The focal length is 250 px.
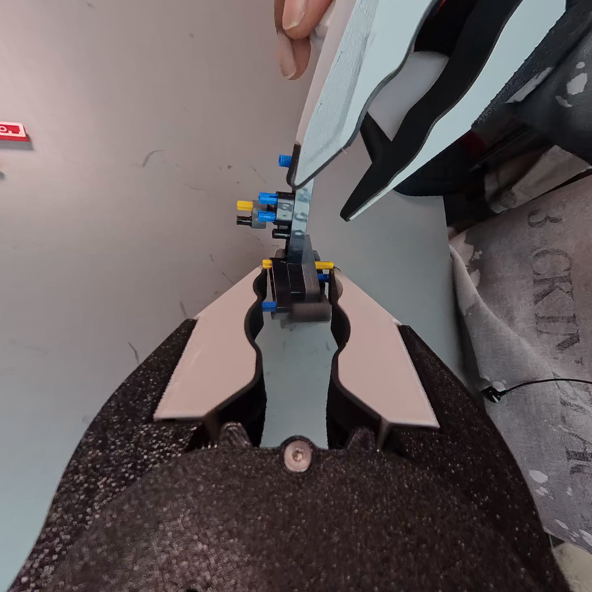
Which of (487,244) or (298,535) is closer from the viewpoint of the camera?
(298,535)

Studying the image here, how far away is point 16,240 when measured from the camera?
12.3 centimetres

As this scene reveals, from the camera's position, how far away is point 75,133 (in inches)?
5.76

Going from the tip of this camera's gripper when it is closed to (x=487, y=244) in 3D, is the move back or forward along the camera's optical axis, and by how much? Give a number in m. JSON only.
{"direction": "forward", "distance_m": 0.139}

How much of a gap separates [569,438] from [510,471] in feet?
0.754

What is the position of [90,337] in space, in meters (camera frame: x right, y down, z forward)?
(-0.106, 0.021, 0.128)

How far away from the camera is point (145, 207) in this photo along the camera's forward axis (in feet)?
0.509

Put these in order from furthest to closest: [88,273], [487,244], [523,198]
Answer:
[523,198] > [487,244] > [88,273]

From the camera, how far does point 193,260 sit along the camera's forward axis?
162 millimetres

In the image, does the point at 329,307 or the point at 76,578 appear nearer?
the point at 76,578

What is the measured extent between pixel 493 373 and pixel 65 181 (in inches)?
13.93

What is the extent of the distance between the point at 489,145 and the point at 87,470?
18.75 inches

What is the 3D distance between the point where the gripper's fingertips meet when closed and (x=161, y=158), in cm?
12.0

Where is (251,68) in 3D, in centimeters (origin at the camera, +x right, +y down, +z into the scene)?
(-4.0, -20.5, 22.4)

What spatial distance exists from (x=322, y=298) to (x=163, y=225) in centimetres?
11.2

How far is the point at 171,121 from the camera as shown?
0.579 ft

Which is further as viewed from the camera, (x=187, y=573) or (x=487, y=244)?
(x=487, y=244)

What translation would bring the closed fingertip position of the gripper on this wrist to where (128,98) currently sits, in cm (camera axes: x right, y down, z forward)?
(-11.2, -11.7, 1.3)

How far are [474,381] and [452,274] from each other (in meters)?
0.121

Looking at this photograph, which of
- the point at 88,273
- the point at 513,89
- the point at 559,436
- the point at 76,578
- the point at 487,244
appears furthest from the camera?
the point at 487,244

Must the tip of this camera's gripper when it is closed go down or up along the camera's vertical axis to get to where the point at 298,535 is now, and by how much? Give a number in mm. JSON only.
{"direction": "down", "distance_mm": 54}

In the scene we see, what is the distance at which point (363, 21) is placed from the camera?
2.73 inches

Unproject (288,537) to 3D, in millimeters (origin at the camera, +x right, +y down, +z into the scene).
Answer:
(-1, 40, 41)

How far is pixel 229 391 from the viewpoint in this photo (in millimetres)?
69

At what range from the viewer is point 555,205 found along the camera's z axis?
248mm

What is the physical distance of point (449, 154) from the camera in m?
0.322

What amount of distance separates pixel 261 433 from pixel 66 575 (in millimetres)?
125
